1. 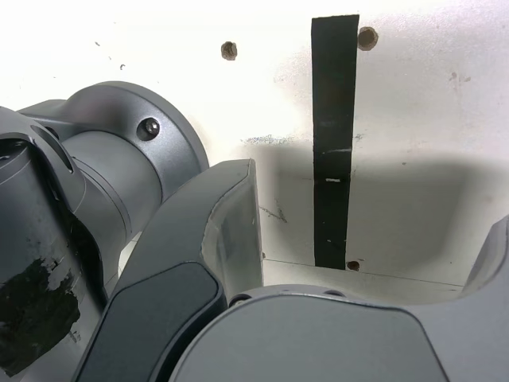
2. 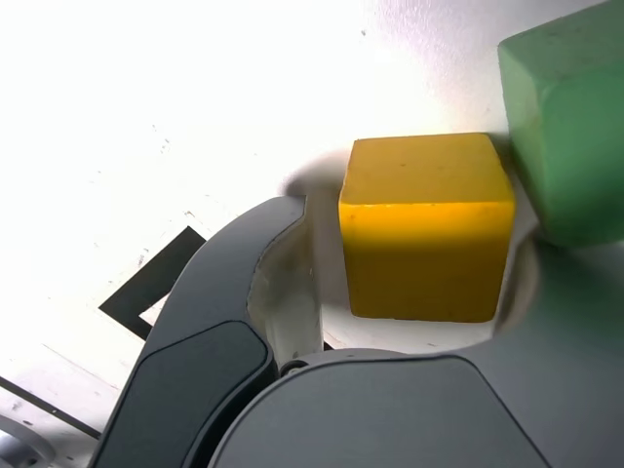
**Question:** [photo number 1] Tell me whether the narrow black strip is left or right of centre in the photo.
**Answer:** right

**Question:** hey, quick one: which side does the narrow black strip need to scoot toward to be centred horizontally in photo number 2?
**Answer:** right

